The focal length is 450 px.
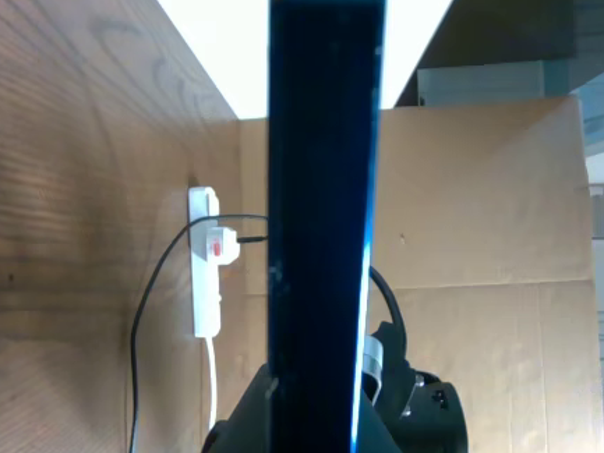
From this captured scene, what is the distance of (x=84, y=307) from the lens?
0.339 metres

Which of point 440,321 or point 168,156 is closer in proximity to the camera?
point 168,156

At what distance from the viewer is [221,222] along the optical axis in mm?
834

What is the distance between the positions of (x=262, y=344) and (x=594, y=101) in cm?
288.3

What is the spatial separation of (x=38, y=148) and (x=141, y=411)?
0.268 m

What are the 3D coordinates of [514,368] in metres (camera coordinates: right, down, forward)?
(0.465, 0.312, 0.981)

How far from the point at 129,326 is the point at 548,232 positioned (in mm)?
894

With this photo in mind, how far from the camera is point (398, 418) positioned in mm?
266

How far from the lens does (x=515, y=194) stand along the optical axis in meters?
0.979

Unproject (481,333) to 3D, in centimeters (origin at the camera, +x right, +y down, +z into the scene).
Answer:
(39.5, 23.6, 98.7)

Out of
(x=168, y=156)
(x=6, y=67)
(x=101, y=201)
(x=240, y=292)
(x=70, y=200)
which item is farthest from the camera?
(x=240, y=292)

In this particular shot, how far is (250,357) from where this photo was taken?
1038 mm

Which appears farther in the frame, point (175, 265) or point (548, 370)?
point (548, 370)

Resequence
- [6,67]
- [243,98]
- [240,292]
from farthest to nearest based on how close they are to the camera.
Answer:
[240,292] > [243,98] > [6,67]

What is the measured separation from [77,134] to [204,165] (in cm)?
37.7

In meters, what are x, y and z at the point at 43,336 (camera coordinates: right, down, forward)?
(-0.165, 0.070, 0.289)

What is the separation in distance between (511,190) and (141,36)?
0.811m

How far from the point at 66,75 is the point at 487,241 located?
2.904 ft

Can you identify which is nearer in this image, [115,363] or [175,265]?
[115,363]

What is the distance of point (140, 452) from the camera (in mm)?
425

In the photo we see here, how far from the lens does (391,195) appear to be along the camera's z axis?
1004 millimetres

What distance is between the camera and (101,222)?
0.373 meters

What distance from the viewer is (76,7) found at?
1.135ft
